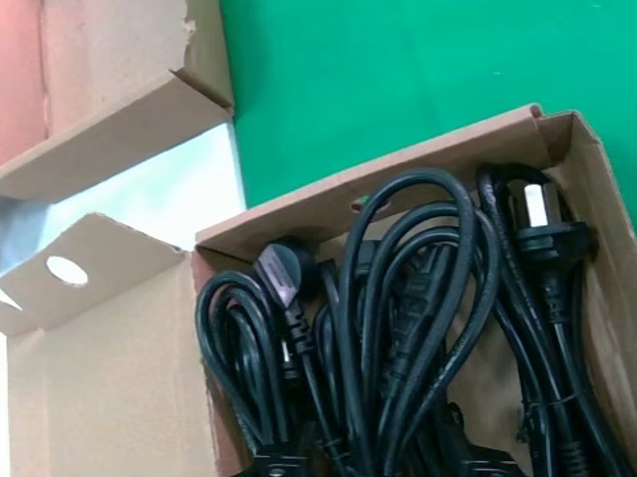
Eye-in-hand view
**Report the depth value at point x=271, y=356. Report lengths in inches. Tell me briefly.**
Somewhere near 9.4 inches.

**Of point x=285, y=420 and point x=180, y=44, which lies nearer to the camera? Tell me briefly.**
Going with point x=285, y=420.

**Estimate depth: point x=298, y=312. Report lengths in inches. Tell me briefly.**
Maybe 9.9 inches.

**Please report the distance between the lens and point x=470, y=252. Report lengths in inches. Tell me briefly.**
7.3 inches from the camera.

